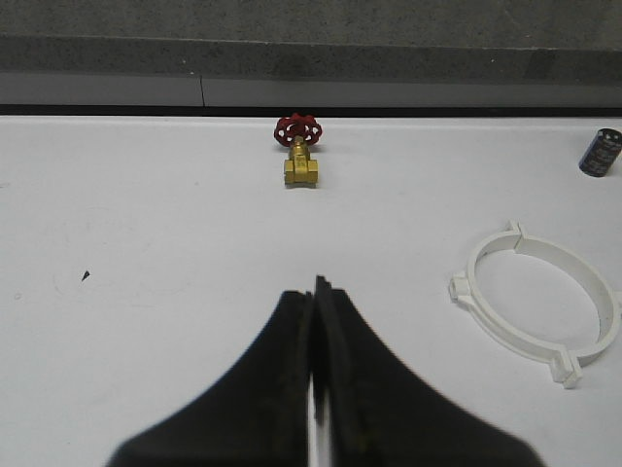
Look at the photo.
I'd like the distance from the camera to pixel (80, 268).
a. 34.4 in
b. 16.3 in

b. 16.3 in

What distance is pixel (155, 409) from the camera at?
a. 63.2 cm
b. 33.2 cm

b. 33.2 cm

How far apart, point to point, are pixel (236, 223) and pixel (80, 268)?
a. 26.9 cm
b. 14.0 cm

b. 14.0 cm

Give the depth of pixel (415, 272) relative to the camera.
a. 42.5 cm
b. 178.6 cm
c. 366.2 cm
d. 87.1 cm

a. 42.5 cm

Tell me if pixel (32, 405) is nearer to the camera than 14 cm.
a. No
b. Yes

a. No

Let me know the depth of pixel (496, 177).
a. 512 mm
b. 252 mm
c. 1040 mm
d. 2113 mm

a. 512 mm

